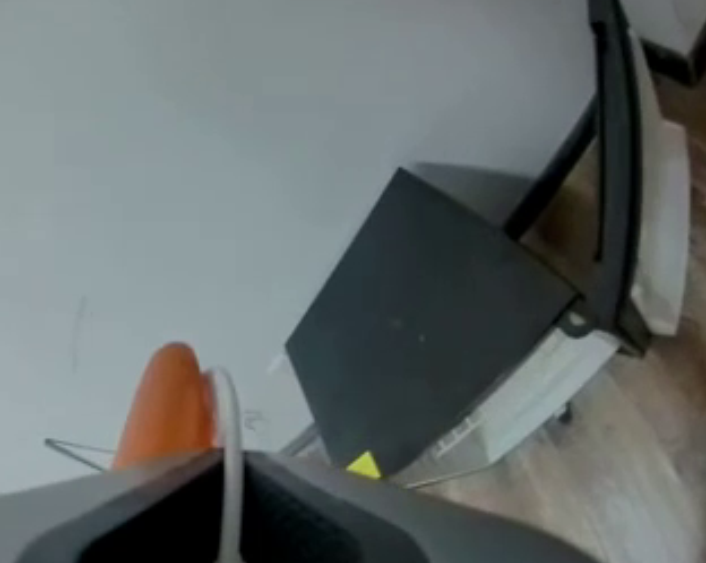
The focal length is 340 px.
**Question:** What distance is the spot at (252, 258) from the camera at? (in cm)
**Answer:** 59.4 cm

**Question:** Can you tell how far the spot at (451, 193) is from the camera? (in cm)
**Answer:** 68.4 cm

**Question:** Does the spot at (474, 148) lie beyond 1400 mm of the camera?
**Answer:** No

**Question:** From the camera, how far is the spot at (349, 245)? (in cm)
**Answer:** 61.2 cm

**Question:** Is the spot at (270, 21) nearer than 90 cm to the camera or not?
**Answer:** Yes

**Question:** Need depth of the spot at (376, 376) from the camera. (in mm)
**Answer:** 499 mm

